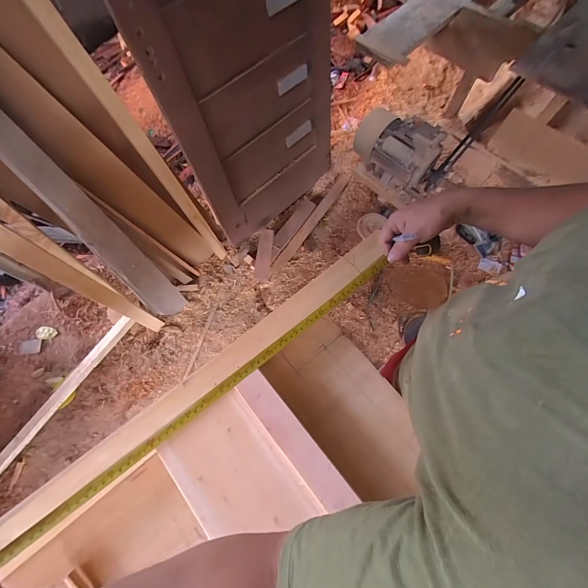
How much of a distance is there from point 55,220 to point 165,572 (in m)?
1.11

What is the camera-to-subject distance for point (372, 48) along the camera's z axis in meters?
1.26

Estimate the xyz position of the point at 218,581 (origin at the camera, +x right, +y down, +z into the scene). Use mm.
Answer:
(-72, 273, 282)

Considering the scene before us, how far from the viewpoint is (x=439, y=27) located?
1322 millimetres

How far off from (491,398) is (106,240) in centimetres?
116.2

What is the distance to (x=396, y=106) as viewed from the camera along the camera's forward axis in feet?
6.31

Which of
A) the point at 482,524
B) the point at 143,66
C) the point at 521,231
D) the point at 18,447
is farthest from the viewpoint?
the point at 18,447

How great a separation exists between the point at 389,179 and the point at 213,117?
961mm

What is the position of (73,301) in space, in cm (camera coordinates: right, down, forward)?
(-108.0, 3.8, 145.5)

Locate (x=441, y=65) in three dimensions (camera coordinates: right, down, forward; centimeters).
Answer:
(101.4, -157.7, 204.5)

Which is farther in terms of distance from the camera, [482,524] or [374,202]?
[374,202]

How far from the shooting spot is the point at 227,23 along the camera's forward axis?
0.90 m

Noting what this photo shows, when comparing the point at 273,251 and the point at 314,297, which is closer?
the point at 314,297

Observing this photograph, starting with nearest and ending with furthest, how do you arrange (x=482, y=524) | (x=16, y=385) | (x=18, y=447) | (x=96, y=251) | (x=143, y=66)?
(x=482, y=524)
(x=143, y=66)
(x=96, y=251)
(x=18, y=447)
(x=16, y=385)

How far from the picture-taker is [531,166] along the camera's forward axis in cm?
152.2

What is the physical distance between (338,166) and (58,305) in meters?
1.68

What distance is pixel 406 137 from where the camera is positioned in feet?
4.73

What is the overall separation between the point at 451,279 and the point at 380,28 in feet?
3.92

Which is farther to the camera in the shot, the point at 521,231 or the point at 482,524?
the point at 521,231

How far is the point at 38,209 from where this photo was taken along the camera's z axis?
92.9cm

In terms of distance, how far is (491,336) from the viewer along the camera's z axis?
0.838 ft

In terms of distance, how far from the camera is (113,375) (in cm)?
138.0

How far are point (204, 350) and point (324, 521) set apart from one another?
1248 mm
